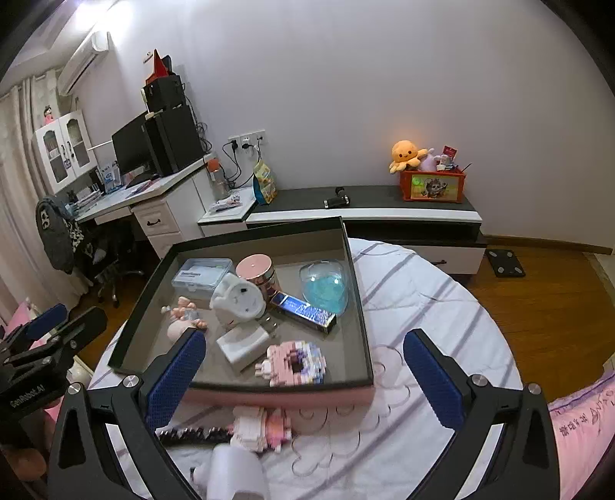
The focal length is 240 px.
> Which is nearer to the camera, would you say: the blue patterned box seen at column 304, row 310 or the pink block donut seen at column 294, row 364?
the pink block donut
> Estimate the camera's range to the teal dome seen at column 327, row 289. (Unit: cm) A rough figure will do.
29 centimeters
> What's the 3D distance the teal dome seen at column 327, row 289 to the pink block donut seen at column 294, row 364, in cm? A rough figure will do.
12 centimeters
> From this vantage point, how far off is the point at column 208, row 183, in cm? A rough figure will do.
129 centimeters
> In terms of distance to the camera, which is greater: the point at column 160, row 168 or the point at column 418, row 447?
the point at column 160, row 168
